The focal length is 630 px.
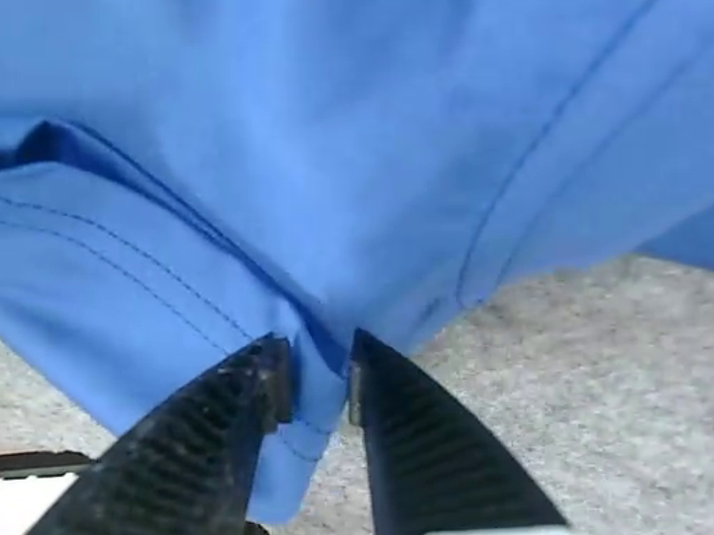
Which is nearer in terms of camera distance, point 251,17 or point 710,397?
point 251,17

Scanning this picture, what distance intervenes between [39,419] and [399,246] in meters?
0.129

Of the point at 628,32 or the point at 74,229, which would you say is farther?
the point at 74,229

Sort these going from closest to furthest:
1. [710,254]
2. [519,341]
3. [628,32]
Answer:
1. [628,32]
2. [710,254]
3. [519,341]

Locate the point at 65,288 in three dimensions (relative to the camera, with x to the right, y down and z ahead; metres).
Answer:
(-0.066, 0.005, 0.139)

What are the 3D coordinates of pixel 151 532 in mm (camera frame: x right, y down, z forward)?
(-27, 35, 82)

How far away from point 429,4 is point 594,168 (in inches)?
1.50

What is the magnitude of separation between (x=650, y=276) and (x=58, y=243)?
0.399 feet

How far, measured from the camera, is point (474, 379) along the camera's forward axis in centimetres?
14.9

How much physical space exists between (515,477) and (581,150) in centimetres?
5.4

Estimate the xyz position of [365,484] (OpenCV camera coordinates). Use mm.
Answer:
(2, 63, 183)

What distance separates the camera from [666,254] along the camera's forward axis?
0.394 ft

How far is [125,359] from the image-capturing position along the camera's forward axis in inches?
5.77

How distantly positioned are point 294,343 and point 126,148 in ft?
0.172

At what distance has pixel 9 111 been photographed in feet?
0.398

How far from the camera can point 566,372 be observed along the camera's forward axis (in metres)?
0.144

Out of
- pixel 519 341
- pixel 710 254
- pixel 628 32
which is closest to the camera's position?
pixel 628 32

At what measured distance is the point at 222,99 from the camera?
0.374 feet

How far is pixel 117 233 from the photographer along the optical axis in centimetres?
13.3

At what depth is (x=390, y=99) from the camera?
0.109 m

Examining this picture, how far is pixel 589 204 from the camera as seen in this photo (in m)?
0.111

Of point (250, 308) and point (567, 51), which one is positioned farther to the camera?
point (250, 308)

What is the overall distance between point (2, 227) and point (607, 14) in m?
0.122
